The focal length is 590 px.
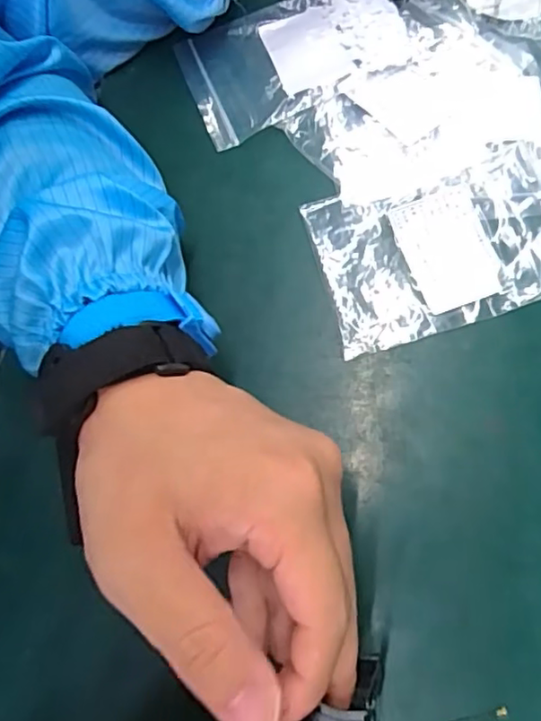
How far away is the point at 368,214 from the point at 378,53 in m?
0.117

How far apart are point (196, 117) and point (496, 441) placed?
27.1cm

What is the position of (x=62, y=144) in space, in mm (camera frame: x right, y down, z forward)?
(-101, -112, 297)

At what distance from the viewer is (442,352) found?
0.316 meters

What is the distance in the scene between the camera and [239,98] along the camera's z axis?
372 millimetres

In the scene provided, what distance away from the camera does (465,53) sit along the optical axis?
0.347 metres

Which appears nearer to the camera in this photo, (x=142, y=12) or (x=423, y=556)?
(x=423, y=556)

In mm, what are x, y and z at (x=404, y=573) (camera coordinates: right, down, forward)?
(67, 95, 302)

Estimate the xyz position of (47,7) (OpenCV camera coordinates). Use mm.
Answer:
(-137, -225, 356)

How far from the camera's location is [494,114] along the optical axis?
1.091 feet

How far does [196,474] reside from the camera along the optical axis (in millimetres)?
210

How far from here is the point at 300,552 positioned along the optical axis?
0.204 meters

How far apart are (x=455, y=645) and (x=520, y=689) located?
32 mm

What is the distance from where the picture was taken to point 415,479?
1.010 ft

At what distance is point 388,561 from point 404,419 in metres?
0.067

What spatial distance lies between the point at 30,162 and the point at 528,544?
0.303 m

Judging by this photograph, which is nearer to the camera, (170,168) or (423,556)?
(423,556)

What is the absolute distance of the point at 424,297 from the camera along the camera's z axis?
324mm

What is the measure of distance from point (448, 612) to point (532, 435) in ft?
0.300

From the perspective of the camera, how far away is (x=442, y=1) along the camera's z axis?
357 mm
